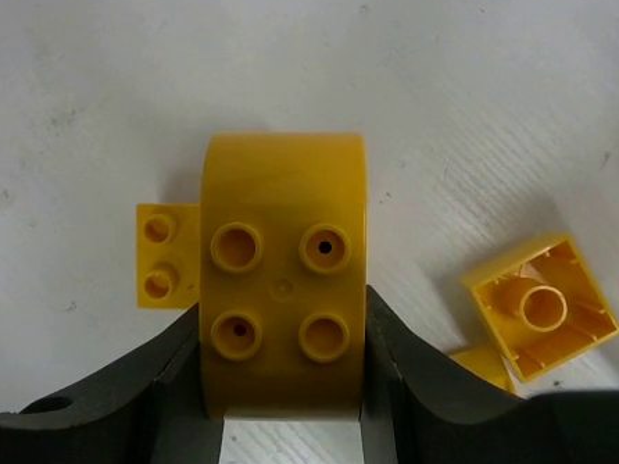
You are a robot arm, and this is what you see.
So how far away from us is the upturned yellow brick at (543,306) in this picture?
0.155 m
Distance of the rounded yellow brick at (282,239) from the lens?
0.108 m
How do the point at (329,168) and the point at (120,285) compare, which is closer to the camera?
the point at (329,168)
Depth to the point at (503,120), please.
0.172 m
